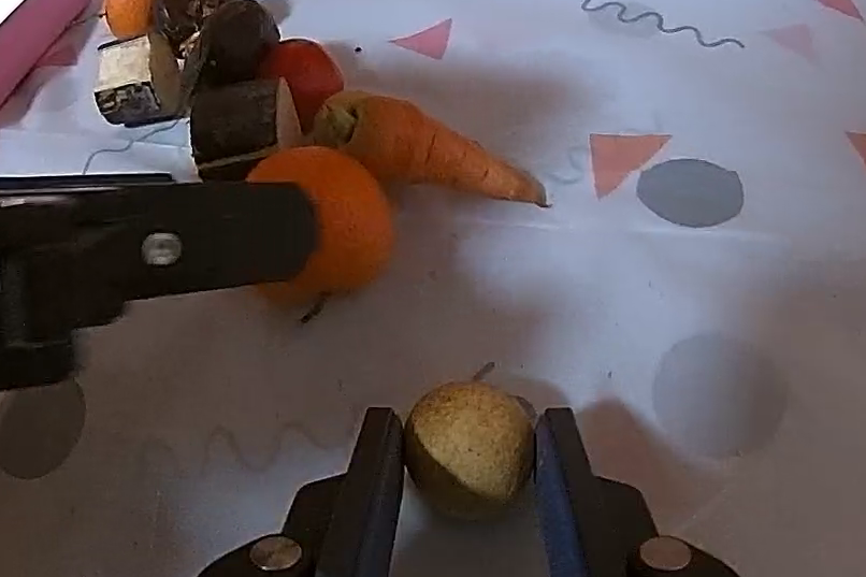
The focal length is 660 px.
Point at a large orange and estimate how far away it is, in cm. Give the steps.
Pixel: (345, 221)
Opposite edges: (314, 146), (331, 292)
Apparent span = sqrt((331 - 314)^2 + (292 - 146)^2) = 147 px
Actual span ≈ 3.4 cm
Depth = focal length * actual span / apparent span = 660 * 3.4 / 147 = 15.3 cm
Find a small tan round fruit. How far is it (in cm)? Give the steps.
Pixel: (468, 447)
Opposite edges: (469, 380), (469, 520)
Apparent span = 520 - 380 = 140 px
Actual span ≈ 2.6 cm
Depth = focal length * actual span / apparent span = 660 * 2.6 / 140 = 12.3 cm
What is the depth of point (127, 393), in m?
0.15
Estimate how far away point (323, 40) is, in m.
0.25
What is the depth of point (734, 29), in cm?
23.6
